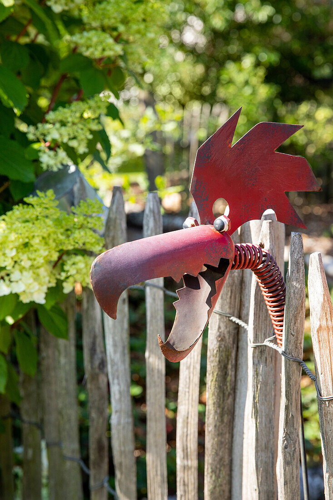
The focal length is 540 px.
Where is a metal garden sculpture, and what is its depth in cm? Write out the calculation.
Position in the image: (210, 236)
Edges: (114, 318), (300, 126)
Size in the image = √((300 - 114)² + (318 - 126)²) = 267 px
True size ≈ 36.2 cm
Depth = focal length · true size / size in the image = 540 · 36.2 / 267 = 73.2 cm
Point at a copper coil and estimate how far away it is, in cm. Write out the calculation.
Position in the image: (265, 281)
Edges: (247, 243), (281, 345)
Size in the image = √((281 - 247)² + (345 - 243)²) = 108 px
True size ≈ 16.3 cm
Depth = focal length · true size / size in the image = 540 · 16.3 / 108 = 81.5 cm
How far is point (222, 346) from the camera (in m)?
0.995
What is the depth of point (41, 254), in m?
0.962
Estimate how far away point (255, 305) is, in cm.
91.0
